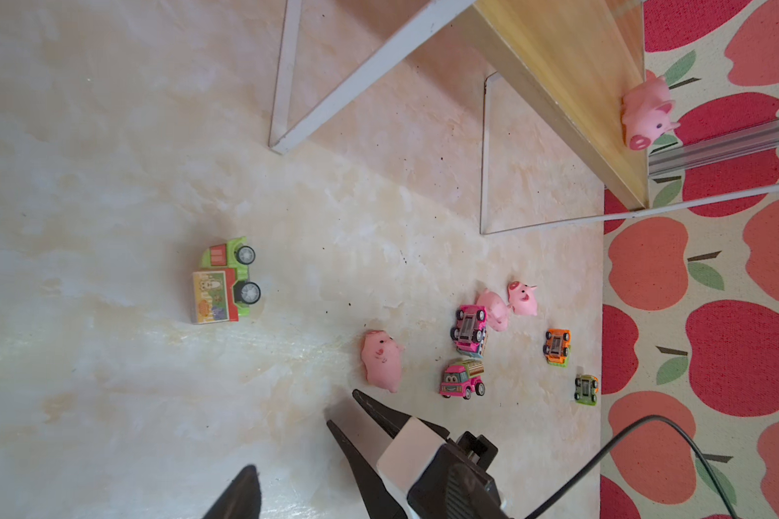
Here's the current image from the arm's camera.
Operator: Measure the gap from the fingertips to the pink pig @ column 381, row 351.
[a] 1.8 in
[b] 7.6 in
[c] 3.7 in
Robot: [b] 7.6 in
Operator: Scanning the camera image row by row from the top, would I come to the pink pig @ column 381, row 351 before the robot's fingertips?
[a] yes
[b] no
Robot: [a] yes
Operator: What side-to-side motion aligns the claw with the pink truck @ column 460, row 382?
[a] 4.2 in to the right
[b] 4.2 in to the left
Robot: [a] 4.2 in to the right
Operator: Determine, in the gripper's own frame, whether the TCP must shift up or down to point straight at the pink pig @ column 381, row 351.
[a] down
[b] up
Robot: [a] down
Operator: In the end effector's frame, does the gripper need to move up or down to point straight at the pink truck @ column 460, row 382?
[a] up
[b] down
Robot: [b] down
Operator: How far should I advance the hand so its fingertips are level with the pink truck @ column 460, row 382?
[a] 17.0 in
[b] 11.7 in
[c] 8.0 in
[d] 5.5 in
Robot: [c] 8.0 in
